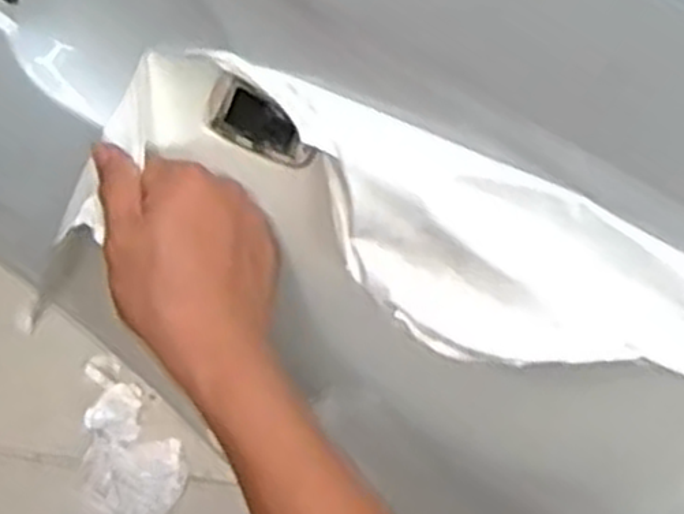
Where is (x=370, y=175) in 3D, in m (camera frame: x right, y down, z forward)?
(0.012, -0.037, 0.459)

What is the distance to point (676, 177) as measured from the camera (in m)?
0.956

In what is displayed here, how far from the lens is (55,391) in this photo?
5.330 feet

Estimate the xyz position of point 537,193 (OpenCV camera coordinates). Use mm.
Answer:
(83, -28, 453)

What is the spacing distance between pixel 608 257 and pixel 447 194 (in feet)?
0.240

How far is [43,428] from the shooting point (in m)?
1.599

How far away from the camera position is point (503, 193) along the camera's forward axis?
0.451 m

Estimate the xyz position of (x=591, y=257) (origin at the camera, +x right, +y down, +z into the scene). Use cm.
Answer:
(10.6, -0.1, 45.6)

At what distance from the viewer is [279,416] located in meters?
0.451

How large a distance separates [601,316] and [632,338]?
1.5 centimetres

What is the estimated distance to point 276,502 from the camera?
0.441 m

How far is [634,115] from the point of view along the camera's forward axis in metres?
0.971

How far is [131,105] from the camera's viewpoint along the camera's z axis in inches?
20.92

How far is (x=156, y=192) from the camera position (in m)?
0.495

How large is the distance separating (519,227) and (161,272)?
0.529 ft
